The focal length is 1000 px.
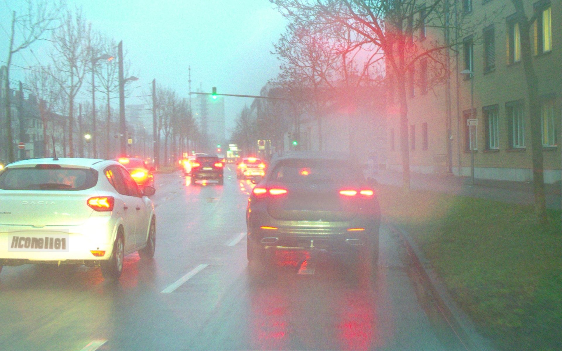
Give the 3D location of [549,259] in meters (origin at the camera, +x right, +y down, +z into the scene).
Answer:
(3.48, 1.12, 12.89)

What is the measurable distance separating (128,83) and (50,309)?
1829 inches

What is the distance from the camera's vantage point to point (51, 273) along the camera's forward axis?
1116 centimetres

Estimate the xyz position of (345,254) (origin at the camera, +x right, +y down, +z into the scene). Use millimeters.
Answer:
(871, 1068, 13089)

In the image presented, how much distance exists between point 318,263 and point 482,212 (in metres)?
9.86

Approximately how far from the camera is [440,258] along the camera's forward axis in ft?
44.9

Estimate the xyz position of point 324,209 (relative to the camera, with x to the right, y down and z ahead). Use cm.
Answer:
(60, 48, 1314)

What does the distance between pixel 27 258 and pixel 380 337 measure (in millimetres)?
4646

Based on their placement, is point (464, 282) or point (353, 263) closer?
point (464, 282)

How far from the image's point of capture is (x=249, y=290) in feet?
42.9

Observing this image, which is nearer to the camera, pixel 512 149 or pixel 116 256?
pixel 116 256

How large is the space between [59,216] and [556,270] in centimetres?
565

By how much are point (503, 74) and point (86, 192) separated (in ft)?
115

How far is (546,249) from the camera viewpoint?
13.9 metres

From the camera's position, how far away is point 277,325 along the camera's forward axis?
42.7 feet

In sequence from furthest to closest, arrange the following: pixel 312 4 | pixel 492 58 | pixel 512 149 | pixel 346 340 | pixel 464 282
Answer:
pixel 492 58 → pixel 512 149 → pixel 312 4 → pixel 346 340 → pixel 464 282

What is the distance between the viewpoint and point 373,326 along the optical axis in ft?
42.6

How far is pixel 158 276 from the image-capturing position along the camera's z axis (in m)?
11.4

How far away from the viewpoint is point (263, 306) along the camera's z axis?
13.1m

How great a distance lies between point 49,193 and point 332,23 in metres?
19.9

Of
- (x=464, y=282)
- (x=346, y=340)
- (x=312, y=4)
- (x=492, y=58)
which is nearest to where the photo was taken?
(x=464, y=282)

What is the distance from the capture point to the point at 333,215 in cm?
1319

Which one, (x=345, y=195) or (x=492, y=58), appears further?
(x=492, y=58)
